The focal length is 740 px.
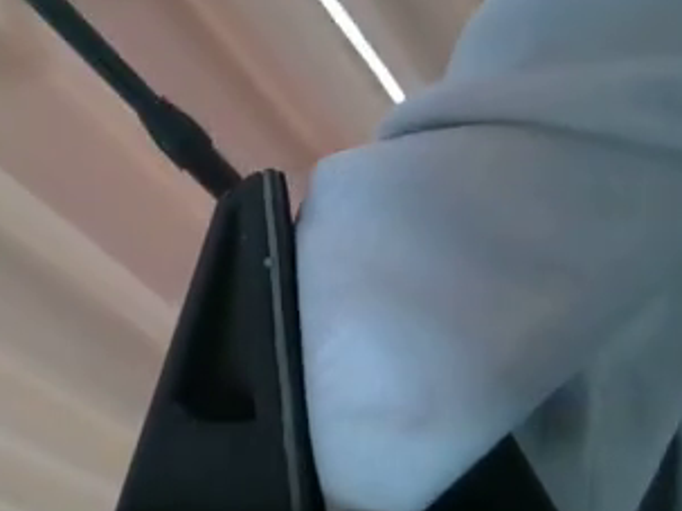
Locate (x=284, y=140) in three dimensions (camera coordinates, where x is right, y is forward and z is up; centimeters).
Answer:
(-6.3, 80.0, 12.7)

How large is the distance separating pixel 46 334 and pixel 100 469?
37.1 centimetres

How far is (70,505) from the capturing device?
4.208 feet

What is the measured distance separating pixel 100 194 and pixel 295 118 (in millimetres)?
238

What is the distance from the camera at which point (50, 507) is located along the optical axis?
4.189 feet

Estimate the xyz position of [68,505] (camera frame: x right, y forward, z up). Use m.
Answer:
(-0.492, 1.281, -0.454)

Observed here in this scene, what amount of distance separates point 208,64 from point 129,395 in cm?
56.7

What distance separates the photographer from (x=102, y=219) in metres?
0.824

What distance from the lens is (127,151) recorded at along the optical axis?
766 millimetres

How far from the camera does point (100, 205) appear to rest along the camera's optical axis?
811 millimetres

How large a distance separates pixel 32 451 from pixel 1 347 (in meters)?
0.278

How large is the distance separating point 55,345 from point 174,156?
1.833 feet

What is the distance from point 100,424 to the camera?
111.9 cm

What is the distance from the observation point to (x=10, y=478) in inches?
46.77

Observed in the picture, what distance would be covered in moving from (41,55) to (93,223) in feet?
0.731

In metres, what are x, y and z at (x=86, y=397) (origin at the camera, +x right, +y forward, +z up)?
(-0.380, 1.059, -0.212)

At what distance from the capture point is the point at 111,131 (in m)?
0.742

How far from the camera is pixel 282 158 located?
831 millimetres
